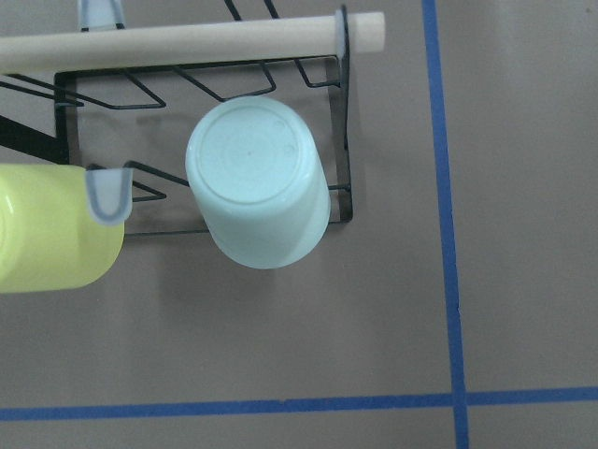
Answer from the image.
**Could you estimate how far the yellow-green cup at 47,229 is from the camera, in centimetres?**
20.5

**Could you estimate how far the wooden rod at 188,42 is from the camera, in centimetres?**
17.2

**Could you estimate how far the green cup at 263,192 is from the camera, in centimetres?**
18.5

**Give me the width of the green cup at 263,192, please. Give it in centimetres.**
5.8

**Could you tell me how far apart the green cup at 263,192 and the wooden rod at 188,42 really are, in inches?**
2.6

